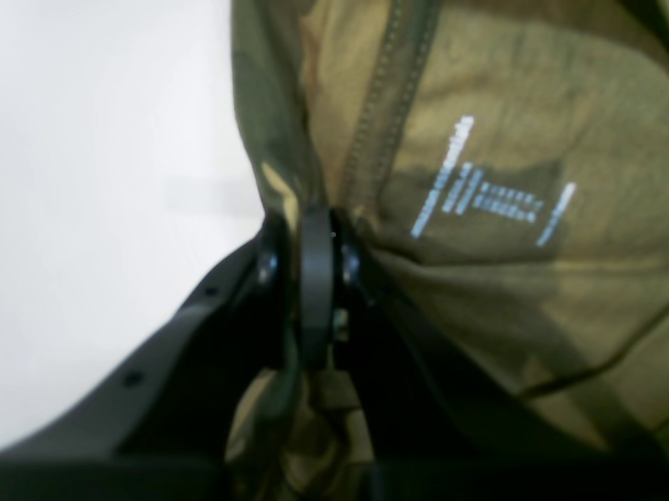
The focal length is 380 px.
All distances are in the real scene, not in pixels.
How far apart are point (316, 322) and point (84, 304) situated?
108mm

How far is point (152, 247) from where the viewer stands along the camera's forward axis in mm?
135

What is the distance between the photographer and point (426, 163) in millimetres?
133

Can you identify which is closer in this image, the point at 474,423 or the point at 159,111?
the point at 474,423

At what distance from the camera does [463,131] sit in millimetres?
132

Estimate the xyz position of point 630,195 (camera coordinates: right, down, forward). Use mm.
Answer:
(103, -19, 141)

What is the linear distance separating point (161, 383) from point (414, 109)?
11.0 cm

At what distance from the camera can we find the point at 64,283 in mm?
140

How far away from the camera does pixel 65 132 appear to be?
12.3 cm

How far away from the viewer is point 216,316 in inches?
2.94

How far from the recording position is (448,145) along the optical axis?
132 mm

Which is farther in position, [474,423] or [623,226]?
[623,226]

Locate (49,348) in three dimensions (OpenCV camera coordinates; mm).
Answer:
(-122, 42, 151)

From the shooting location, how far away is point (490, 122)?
132 mm

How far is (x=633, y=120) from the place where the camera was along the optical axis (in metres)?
0.134

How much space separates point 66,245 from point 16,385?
0.080m

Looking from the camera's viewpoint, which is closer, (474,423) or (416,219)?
(474,423)

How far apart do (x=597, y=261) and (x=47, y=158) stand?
0.670 ft

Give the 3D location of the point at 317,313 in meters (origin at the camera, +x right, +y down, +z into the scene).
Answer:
(-0.004, 0.016, 0.093)

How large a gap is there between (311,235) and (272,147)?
0.107ft

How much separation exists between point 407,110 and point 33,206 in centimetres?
13.8
